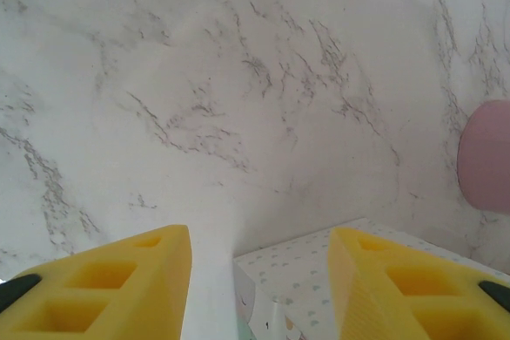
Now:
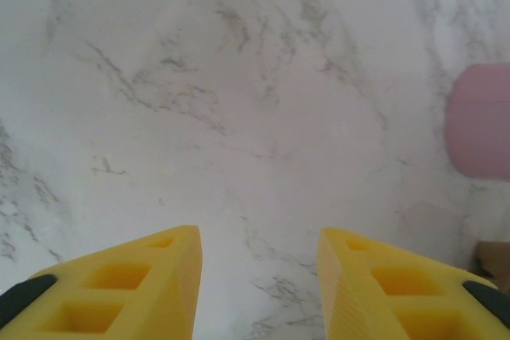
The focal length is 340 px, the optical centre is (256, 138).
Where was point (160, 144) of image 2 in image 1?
[188, 181]
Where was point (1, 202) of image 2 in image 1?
[52, 232]
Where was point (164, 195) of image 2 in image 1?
[190, 227]
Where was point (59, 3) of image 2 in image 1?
[107, 59]
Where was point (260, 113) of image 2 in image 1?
[279, 152]
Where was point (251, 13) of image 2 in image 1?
[275, 61]
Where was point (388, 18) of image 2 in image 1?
[405, 60]
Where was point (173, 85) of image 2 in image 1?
[202, 129]
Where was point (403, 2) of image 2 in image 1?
[420, 43]
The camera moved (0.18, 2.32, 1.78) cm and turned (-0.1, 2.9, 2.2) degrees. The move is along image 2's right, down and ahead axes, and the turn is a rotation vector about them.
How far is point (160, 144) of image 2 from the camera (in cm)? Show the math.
In image 1: (188, 181)
Lens distortion: small
With the camera's turn undone = (188, 181) rotated by (0.1, -2.9, -2.2) degrees = (172, 184)
Parallax in y = 184 - 144 = 40 px
Pixels from centre = 184 - 138 = 46 px
Depth = (focal length * move down - pixels from centre * move ahead) / parallax = (340 * 2.32 - 46 * 1.78) / 40 = (788.8 - 81.88) / 40 = 706.92 / 40 = 17.7 cm
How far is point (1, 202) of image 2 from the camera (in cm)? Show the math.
In image 1: (52, 232)
Lens distortion: small
With the camera's turn undone = (52, 232) rotated by (0.1, -2.9, -2.2) degrees = (32, 243)
Parallax in y = 243 - 202 = 41 px
Pixels from centre = 243 - 138 = 105 px
Depth = (focal length * move down - pixels from centre * move ahead) / parallax = (340 * 2.32 - 105 * 1.78) / 41 = (788.8 - 186.9) / 41 = 601.9 / 41 = 14.7 cm
